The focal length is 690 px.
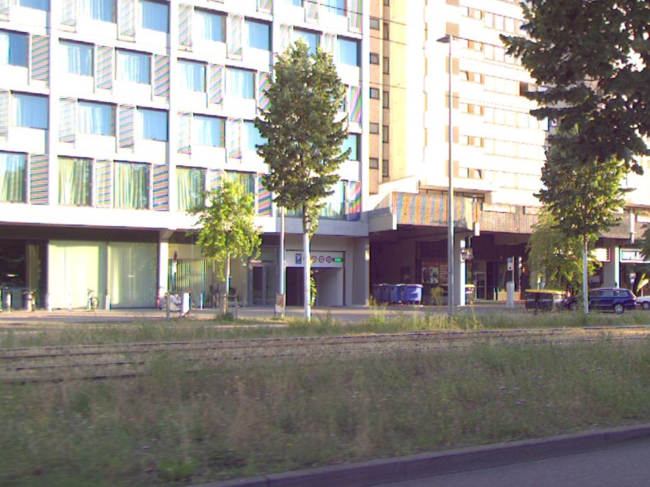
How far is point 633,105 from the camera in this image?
839 cm

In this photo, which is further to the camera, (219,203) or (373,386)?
(219,203)

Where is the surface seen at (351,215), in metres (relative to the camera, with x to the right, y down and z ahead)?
(1.70, -1.66, 42.21)

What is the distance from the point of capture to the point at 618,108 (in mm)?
8463

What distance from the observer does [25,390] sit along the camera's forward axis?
7.60m

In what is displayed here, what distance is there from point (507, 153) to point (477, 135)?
3580 millimetres

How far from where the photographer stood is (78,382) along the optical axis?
7.58 meters

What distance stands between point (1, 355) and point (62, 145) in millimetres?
26483

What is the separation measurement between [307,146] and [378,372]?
32.7 feet

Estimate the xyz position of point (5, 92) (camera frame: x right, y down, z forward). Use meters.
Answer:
(-15.18, -6.91, 34.65)

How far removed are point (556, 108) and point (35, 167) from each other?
1230 inches

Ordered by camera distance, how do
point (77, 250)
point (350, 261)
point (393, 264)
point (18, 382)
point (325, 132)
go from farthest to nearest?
point (77, 250) → point (393, 264) → point (350, 261) → point (325, 132) → point (18, 382)

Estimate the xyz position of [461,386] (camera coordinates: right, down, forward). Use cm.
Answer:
(140, 140, 685)

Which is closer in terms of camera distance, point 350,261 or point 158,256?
point 158,256

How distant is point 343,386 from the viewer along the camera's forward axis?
779cm

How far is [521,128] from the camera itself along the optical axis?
6301 centimetres

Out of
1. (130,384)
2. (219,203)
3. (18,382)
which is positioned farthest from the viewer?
(219,203)

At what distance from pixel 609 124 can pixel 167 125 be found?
103ft

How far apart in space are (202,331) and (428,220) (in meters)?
27.1

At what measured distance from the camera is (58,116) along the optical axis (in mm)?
35541

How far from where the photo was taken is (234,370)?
8.26m

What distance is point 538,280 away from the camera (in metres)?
48.5

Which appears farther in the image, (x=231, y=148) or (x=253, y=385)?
(x=231, y=148)
